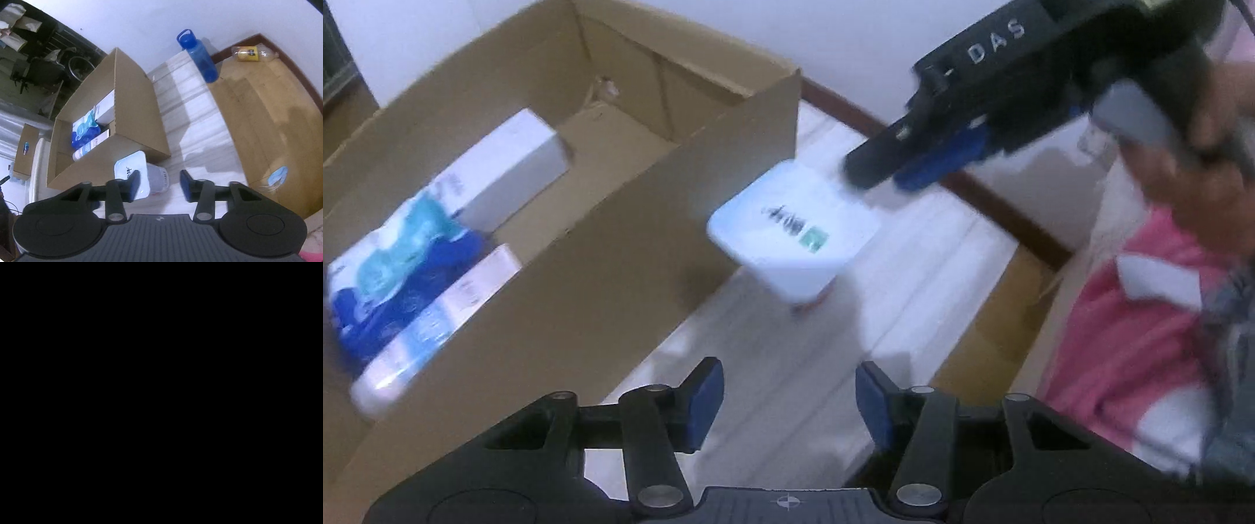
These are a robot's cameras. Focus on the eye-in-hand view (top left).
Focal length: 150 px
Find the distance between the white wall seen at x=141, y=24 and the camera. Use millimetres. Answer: Roughly 531 millimetres
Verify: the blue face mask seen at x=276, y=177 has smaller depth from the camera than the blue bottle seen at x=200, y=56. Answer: Yes
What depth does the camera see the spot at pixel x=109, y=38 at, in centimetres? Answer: Roughly 56.3 centimetres
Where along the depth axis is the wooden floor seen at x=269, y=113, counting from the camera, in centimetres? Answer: Roughly 53.4 centimetres
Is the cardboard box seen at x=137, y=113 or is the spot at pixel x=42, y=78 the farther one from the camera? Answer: The spot at pixel x=42, y=78
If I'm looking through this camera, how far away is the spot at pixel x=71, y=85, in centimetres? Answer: Roughly 167.9 centimetres
